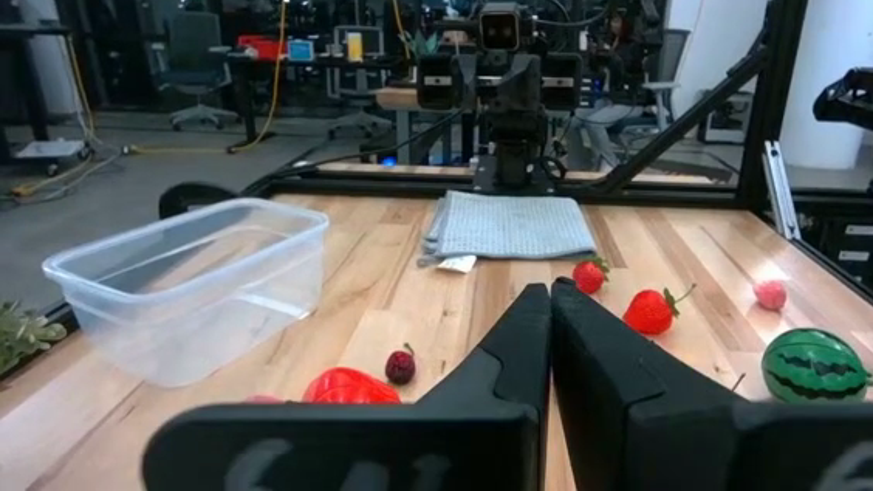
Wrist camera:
Compared with the small red fruit at (x=400, y=366), which side edge of the frame is the strawberry at (x=652, y=312) closer to, right or left? Format: JSON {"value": "right"}
Which word wrongly describes where the small red fruit at (x=400, y=366) is relative to the strawberry at (x=652, y=312), right or left? Format: JSON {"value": "right"}
